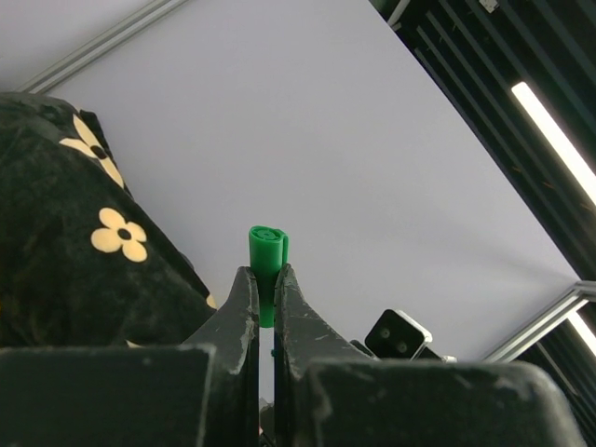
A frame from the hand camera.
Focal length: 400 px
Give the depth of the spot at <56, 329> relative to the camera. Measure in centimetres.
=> 56.6 cm
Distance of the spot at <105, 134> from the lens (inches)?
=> 32.9 in
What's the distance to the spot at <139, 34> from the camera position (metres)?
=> 0.851 m
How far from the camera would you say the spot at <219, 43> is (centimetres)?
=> 86.6 cm
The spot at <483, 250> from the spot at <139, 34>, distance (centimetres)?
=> 88.5 cm
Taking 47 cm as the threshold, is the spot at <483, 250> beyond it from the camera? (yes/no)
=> yes
